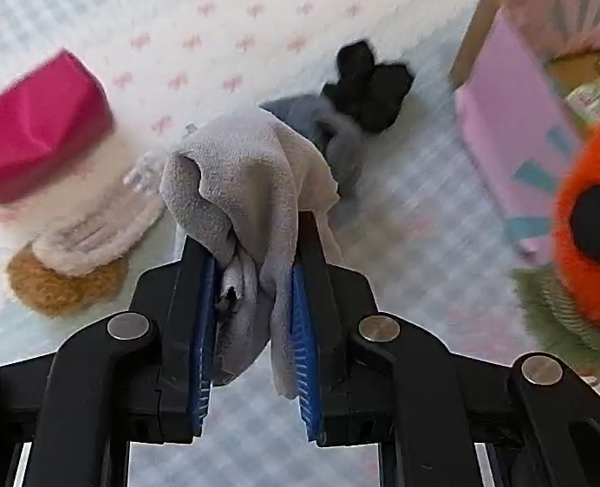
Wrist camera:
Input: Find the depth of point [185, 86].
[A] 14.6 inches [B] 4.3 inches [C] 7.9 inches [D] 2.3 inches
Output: A
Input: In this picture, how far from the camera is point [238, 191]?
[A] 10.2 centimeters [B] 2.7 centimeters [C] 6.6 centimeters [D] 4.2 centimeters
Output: A
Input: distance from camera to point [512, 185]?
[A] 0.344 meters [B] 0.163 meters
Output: A
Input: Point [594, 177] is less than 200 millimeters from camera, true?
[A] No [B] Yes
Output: B
